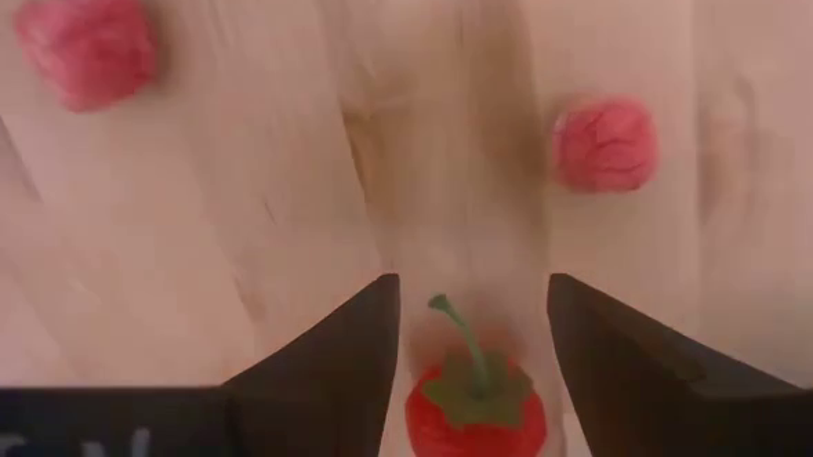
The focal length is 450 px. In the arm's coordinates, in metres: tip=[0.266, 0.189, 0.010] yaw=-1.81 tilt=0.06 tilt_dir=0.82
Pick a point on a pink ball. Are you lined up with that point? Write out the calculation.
Pink ball: at (80, 24)
Where the gripper would land: (478, 251)
Offset right in the image ≈ -0.091 m
Offset up in the image ≈ 0.060 m
Image right, in the arm's axes = (cos(yaw), sin(yaw)) = (cos(-1.81), sin(-1.81)) = (-0.237, -0.972)
Image up, in the arm's axes = (-sin(yaw), cos(yaw)) = (0.972, -0.237)
Move = offset right × image right + offset up × image up = -0.091 × (-0.237, -0.972) + 0.060 × (0.972, -0.237) = (0.080, 0.074) m
Target = tip + move = (0.266, 0.189) + (0.080, 0.074) = (0.346, 0.263) m
Length of the move = √(0.080² + 0.074²) = 0.109 m
Lined up (within 0.02 m)? 0.109 ≥ 0.02, so no
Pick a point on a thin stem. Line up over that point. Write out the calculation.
Thin stem: at (439, 304)
Where the gripper would land: (478, 251)
Offset right in the image ≈ -0.011 m
Offset up in the image ≈ -0.018 m
Image right, in the arm's axes = (cos(yaw), sin(yaw)) = (cos(-1.81), sin(-1.81)) = (-0.237, -0.972)
Image up, in the arm's axes = (-sin(yaw), cos(yaw)) = (0.972, -0.237)
Move = offset right × image right + offset up × image up = -0.011 × (-0.237, -0.972) + (-0.018) × (0.972, -0.237) = (-0.015, 0.015) m
Target = tip + move = (0.266, 0.189) + (-0.015, 0.015) = (0.251, 0.204) m
Length of the move = √((-0.015)² + 0.015²) = 0.021 m
Lined up to begin with (within 0.02 m)? 0.021 ≥ 0.02, so no
